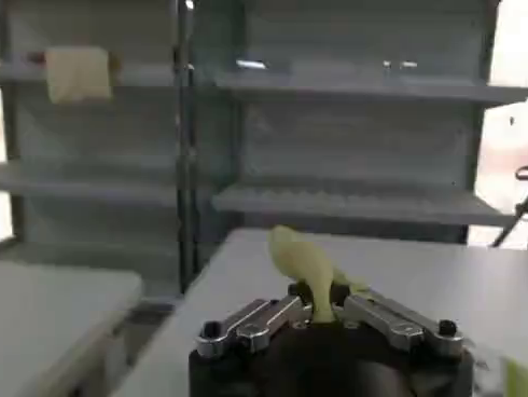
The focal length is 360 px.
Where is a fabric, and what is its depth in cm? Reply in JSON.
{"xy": [79, 79], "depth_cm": 104.2}
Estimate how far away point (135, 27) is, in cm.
135.5
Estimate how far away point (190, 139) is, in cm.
96.8
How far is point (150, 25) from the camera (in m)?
1.348
